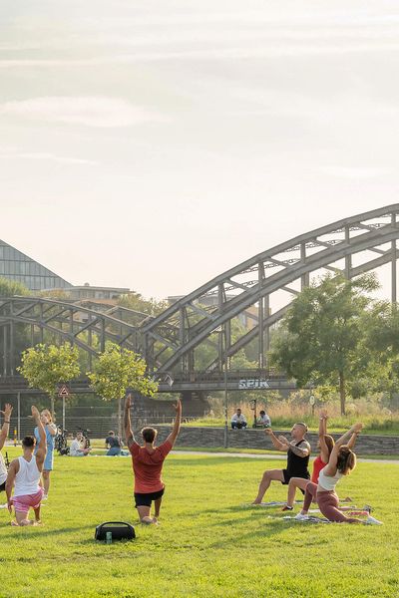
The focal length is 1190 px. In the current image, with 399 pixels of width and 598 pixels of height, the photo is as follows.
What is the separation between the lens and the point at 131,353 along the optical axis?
6744 cm

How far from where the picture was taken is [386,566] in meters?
13.6

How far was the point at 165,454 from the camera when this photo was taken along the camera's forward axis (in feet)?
58.8

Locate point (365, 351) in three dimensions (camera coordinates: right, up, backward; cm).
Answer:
(817, -257, -5869)

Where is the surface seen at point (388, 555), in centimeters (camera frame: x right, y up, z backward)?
(226, -308, -1429)

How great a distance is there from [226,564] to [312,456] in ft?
99.2

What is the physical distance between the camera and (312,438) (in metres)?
49.7

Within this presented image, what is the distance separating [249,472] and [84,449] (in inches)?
651

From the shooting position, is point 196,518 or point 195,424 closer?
point 196,518

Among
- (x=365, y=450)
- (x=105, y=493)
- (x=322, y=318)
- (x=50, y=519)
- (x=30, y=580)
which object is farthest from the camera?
(x=322, y=318)

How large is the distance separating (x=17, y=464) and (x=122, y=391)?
47.6m

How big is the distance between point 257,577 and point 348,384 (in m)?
49.2

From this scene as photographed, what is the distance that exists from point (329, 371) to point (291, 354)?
356 centimetres

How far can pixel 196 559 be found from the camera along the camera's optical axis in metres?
14.3

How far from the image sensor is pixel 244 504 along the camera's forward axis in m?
20.8

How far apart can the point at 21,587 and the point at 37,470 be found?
5.59 m

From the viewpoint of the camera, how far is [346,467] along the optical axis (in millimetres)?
17562

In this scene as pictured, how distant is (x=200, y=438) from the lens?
59250mm

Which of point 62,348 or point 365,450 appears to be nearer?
point 365,450

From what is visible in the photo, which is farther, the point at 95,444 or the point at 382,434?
the point at 95,444

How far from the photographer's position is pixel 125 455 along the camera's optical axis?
4588cm

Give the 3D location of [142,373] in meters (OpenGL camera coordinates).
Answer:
(-3.24, -4.19, -67.38)

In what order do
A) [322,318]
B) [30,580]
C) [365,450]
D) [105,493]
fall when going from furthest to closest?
[322,318], [365,450], [105,493], [30,580]
